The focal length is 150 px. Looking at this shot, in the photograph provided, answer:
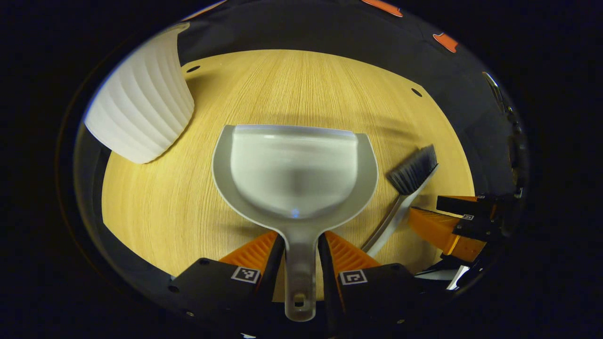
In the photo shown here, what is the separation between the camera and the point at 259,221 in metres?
0.134

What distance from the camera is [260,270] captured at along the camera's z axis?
0.075 meters

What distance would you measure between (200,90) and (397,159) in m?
0.426

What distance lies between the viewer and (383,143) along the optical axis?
21.5 centimetres

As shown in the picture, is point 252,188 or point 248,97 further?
point 248,97

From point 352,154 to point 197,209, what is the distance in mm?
212

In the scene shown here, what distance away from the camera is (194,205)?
152 mm

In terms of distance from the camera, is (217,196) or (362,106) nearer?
(217,196)

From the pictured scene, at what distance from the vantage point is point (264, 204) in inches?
6.19

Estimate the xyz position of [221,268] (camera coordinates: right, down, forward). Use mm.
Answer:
(-48, 66, 64)

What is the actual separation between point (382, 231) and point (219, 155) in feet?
0.717

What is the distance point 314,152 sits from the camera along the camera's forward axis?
0.178 meters

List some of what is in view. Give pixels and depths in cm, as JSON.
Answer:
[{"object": "dustpan", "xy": [294, 172], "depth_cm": 17.2}]

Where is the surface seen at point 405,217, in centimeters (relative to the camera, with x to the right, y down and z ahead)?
(14.8, 7.3, 16.7)

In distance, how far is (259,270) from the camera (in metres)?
0.069

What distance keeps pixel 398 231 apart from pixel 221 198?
0.772 feet

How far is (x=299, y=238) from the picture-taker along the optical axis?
0.124 m
